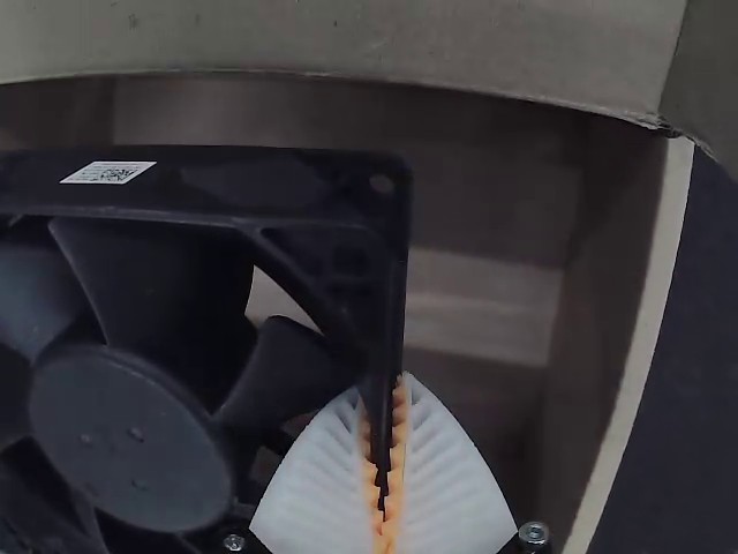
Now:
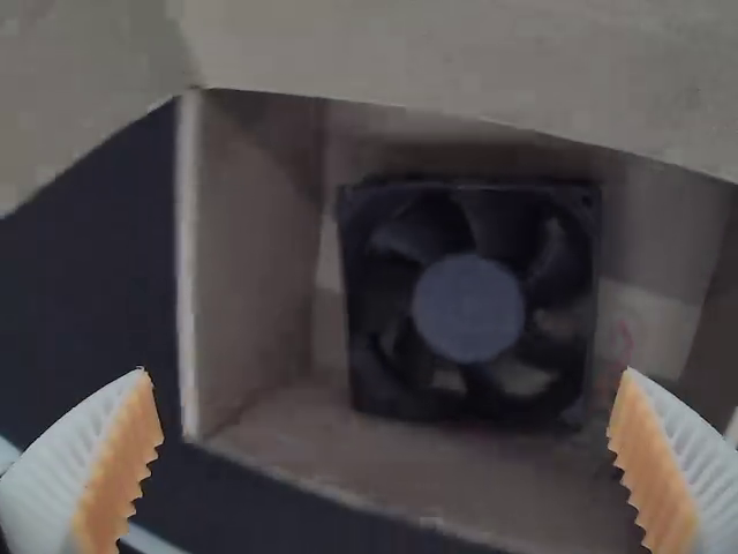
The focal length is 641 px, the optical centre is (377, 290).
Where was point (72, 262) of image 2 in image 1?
out of view
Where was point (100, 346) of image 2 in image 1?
out of view
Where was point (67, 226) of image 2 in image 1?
out of view
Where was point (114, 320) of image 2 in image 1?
out of view
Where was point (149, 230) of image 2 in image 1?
out of view
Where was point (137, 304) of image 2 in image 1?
out of view
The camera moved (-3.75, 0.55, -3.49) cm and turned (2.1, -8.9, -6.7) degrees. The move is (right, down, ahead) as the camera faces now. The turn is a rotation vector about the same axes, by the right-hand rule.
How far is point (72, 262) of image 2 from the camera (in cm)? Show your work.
Same point in image 1: out of view, so can't triangulate
Depth ≈ 34.2 cm
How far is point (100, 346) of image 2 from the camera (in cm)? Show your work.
Same point in image 1: out of view, so can't triangulate
Depth ≈ 34.8 cm
